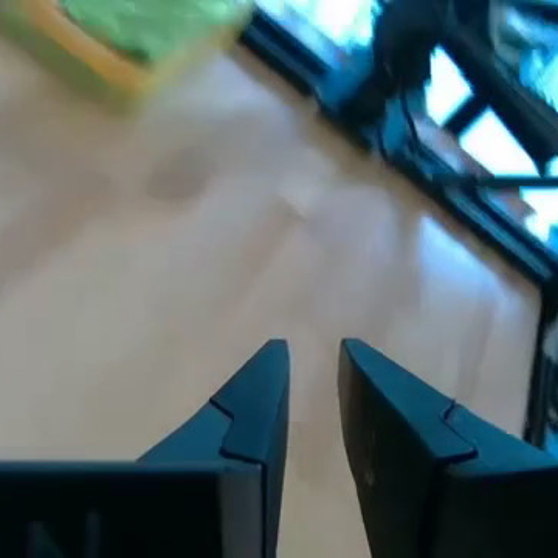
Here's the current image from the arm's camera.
> Is the tray at <98, 56> beyond where the jaws end up after a 20 centimetres advance along their pointing direction?
A) No
B) Yes
B) Yes
> L/R offset to the tray at <98, 56> from the tips?
A) 16.3 centimetres left
B) 16.3 centimetres right
A) 16.3 centimetres left
> up/down in my cam frame to face the tray at <98, 56>
A) up
B) down
A) up
